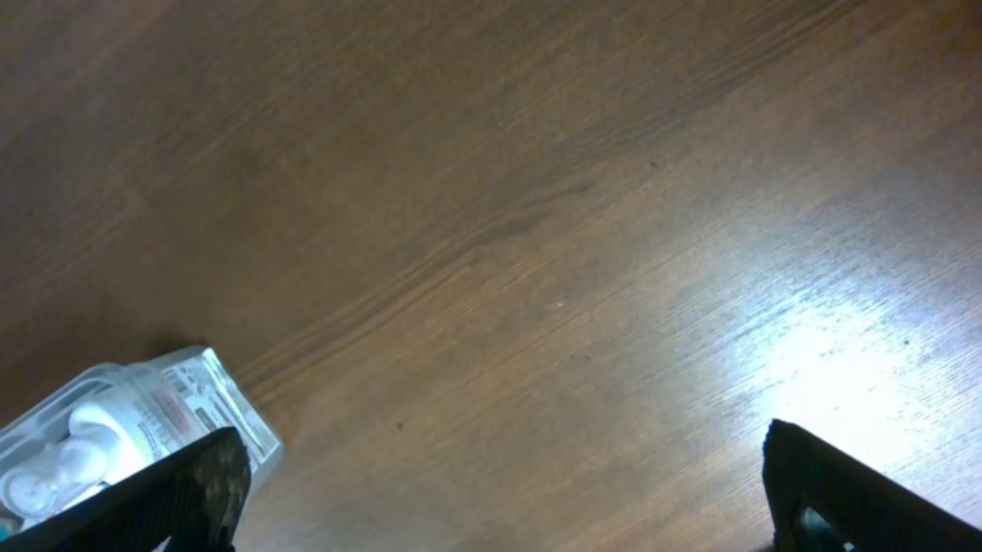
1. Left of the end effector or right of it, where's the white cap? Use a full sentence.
To center on the white cap, the arm must translate left.
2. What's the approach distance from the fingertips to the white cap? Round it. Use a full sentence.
Counting only the direction the gripper points, the white cap is ahead of the jaw tips by 5 inches.
